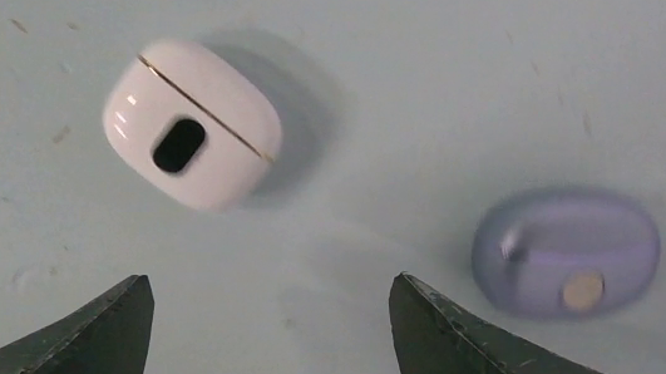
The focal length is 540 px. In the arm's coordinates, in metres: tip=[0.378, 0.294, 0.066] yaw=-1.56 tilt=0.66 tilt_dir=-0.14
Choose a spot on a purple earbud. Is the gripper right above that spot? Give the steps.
Purple earbud: pixel (565, 259)
Where the gripper would land: (254, 238)
Gap right in the image ≈ 0.103 m
Gap up in the image ≈ -0.002 m
Image right, in the arm's axes = (cos(yaw), sin(yaw)) = (cos(-1.56), sin(-1.56)) = (0.011, -1.000)
Image up, in the arm's axes = (-sin(yaw), cos(yaw)) = (1.000, 0.011)
Move = gap right × image right + gap up × image up = 0.103 × (0.011, -1.000) + (-0.002) × (1.000, 0.011) = (-0.001, -0.103) m
Target = tip + move = (0.378, 0.294) + (-0.001, -0.103) = (0.377, 0.191) m
Distance to move = √((-0.001)² + (-0.103)²) = 0.103 m
Lined up (within 0.02 m)? 0.103 ≥ 0.02, so no
